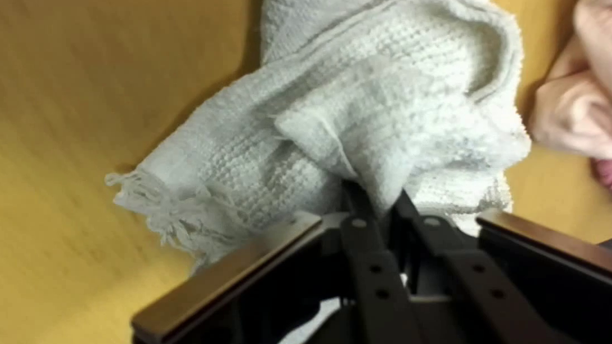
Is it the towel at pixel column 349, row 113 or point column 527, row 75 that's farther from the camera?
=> Point column 527, row 75.
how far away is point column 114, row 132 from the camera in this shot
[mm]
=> 181 mm.
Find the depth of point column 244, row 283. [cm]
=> 9.7 cm.
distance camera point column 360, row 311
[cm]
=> 8.0 cm.
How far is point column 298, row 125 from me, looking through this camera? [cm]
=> 14.5 cm.
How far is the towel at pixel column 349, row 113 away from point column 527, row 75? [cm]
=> 13.8 cm.
